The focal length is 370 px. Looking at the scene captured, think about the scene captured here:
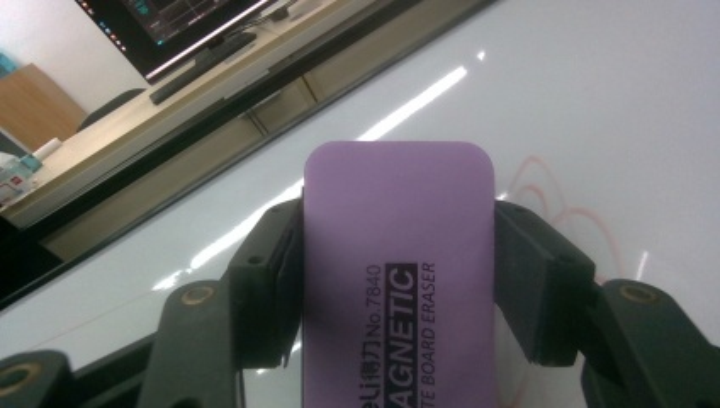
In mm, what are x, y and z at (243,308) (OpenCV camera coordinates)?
(-24, 21, 74)

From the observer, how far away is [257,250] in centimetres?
7.8

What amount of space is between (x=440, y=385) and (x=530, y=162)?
82mm

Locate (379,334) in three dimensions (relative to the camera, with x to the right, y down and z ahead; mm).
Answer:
(5, 31, 89)

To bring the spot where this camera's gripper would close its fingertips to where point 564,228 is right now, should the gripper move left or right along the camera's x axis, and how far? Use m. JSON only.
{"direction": "right", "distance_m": 0.061}

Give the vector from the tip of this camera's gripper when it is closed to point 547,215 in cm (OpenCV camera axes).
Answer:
(5.5, -0.4, 1.3)

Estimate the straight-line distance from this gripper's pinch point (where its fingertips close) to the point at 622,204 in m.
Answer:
0.08

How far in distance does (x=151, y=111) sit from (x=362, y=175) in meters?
1.34

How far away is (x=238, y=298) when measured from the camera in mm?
74

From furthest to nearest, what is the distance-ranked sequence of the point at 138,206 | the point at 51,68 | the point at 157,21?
1. the point at 51,68
2. the point at 157,21
3. the point at 138,206

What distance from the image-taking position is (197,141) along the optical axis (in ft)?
3.65

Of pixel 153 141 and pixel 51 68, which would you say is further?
pixel 51 68

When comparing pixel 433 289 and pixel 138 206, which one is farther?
pixel 138 206

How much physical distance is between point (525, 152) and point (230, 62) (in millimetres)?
1244

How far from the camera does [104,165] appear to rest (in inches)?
43.84

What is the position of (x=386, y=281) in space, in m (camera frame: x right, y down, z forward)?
(0.006, 0.019, 0.092)

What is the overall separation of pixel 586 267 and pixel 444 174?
3.9cm

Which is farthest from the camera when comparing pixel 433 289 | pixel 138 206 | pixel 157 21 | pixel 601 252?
pixel 157 21

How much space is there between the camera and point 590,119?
129 mm

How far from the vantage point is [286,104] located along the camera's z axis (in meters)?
1.16

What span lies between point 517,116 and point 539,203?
31 mm

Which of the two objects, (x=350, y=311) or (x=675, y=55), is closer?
(x=350, y=311)

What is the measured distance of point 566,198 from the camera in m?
0.13

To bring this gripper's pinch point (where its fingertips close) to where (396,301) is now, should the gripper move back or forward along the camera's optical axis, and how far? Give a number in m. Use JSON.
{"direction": "back", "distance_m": 0.023}

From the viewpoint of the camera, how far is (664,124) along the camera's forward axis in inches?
5.09

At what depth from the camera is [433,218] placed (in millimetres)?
93

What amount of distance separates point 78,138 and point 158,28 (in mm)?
537
